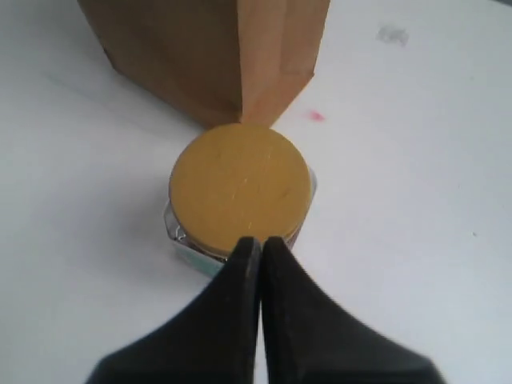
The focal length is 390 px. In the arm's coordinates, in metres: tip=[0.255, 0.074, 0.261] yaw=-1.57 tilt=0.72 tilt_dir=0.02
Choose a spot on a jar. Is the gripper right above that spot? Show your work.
Jar: at (241, 182)
Where the gripper would land: (253, 312)
Error right in the image ≈ -0.010 m
Error up in the image ≈ 0.076 m
Image right, in the arm's axes = (cos(yaw), sin(yaw)) = (cos(-1.57), sin(-1.57)) = (0.001, -1.000)
Image up, in the arm's axes = (-sin(yaw), cos(yaw)) = (1.000, 0.001)
Move = error right × image right + error up × image up = -0.010 × (0.001, -1.000) + 0.076 × (1.000, 0.001) = (0.076, 0.010) m
Target = tip + move = (0.255, 0.074) + (0.076, 0.010) = (0.331, 0.084) m
Distance to move = √(0.076² + 0.010²) = 0.077 m
Lined up (within 0.02 m)? 0.077 ≥ 0.02, so no
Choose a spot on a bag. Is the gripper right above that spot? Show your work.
Bag: at (226, 60)
Where the gripper would land: (253, 312)
Error right in the image ≈ -0.025 m
Error up in the image ≈ 0.181 m
Image right, in the arm's axes = (cos(yaw), sin(yaw)) = (cos(-1.57), sin(-1.57)) = (0.001, -1.000)
Image up, in the arm's axes = (-sin(yaw), cos(yaw)) = (1.000, 0.001)
Move = error right × image right + error up × image up = -0.025 × (0.001, -1.000) + 0.181 × (1.000, 0.001) = (0.181, 0.025) m
Target = tip + move = (0.255, 0.074) + (0.181, 0.025) = (0.436, 0.099) m
Distance to move = √(0.181² + 0.025²) = 0.183 m
Lined up (within 0.02 m)? 0.183 ≥ 0.02, so no
